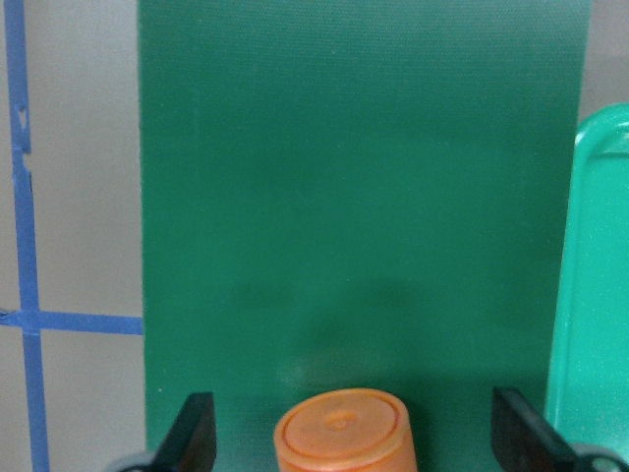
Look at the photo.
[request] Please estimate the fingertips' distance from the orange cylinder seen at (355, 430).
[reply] Looks like 1.0 cm.
